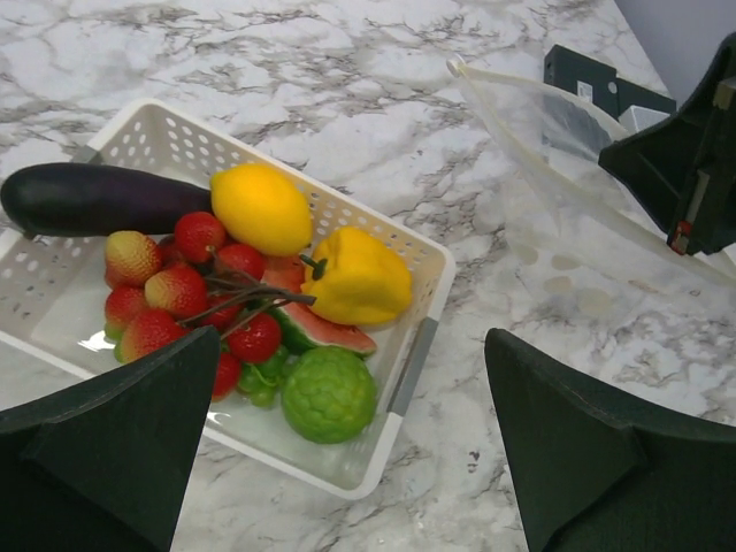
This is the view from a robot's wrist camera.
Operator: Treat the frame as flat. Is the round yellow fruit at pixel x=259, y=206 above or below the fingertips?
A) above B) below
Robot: A
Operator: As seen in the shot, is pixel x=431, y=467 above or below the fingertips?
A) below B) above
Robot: A
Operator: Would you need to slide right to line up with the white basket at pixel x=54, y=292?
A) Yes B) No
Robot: B
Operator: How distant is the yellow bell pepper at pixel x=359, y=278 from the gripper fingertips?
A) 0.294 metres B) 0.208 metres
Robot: B
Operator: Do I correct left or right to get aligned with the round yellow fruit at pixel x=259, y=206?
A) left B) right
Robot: A
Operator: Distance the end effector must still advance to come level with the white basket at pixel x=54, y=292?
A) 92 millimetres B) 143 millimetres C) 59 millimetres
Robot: B
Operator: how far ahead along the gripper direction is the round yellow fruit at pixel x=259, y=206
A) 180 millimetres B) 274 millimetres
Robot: A
